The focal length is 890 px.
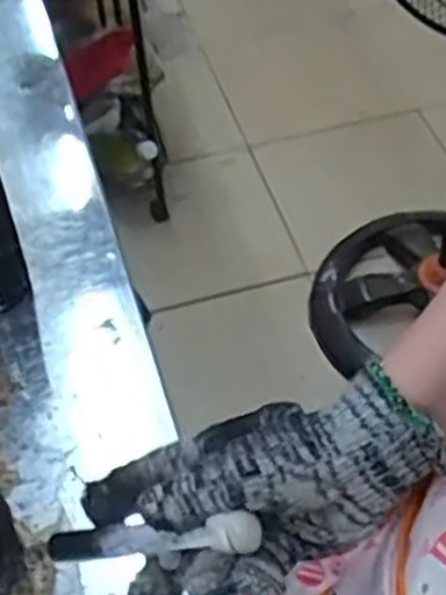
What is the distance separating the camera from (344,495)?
0.416 meters

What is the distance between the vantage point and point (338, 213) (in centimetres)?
189.9

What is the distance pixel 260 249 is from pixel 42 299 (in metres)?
1.163

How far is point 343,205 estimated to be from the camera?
75.20 inches

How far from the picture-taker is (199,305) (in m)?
1.629

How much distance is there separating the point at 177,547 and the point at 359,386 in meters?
0.122

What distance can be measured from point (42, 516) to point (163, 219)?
4.126 feet

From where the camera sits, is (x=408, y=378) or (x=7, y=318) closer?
(x=408, y=378)

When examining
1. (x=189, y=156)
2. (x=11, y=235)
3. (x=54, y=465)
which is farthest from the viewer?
(x=189, y=156)

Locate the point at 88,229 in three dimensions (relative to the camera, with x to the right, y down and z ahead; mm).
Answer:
(-110, -55, 752)

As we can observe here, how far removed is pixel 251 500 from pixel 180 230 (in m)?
1.410

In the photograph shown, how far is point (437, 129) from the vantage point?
6.510 feet

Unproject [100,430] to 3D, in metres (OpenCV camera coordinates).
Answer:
(-0.085, 0.092, 0.617)

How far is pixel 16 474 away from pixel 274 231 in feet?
4.299

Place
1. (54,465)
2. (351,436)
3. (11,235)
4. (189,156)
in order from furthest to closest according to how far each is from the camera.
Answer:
(189,156)
(11,235)
(54,465)
(351,436)

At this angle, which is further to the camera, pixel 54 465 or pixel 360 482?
pixel 54 465

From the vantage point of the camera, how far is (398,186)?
1.939 meters

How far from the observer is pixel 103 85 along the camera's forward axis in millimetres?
1569

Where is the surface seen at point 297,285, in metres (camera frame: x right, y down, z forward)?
(0.139, -0.021, 1.655)

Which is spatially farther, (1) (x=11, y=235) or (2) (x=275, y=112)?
(2) (x=275, y=112)

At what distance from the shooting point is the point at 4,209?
649 millimetres

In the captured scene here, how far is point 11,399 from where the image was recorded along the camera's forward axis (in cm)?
63.6

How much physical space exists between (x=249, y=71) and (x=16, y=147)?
121.3 cm
